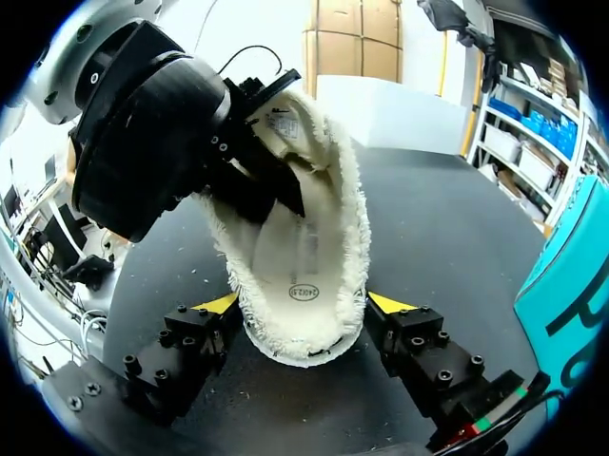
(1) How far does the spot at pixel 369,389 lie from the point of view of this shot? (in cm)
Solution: around 8.4 cm
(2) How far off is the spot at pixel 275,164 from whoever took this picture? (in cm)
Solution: around 12.5 cm
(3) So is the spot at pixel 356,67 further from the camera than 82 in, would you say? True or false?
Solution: false
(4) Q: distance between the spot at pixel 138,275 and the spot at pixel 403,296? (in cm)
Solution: around 23.1 cm
